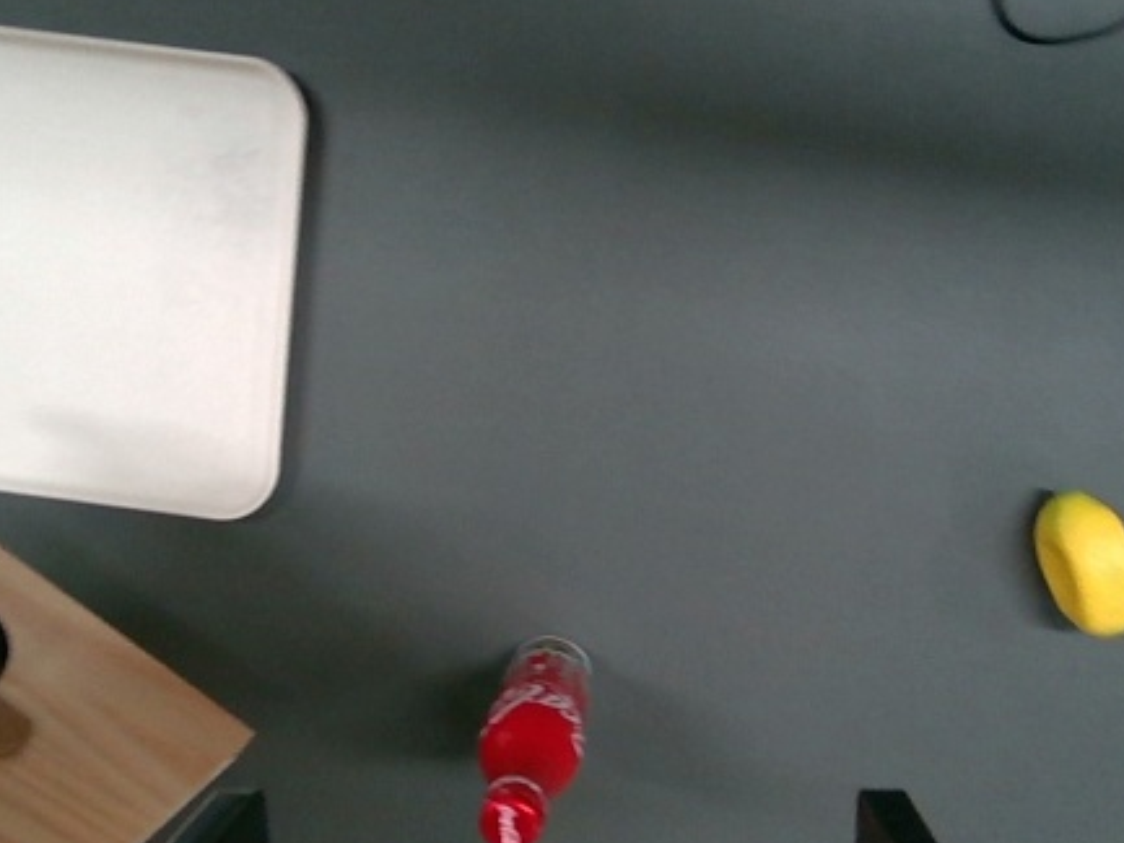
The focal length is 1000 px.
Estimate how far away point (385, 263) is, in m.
0.589
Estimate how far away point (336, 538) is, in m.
0.614
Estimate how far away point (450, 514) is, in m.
0.611
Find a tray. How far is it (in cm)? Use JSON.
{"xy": [32, 234], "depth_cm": 59.0}
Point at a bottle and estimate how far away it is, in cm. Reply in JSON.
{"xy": [530, 743], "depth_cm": 48.8}
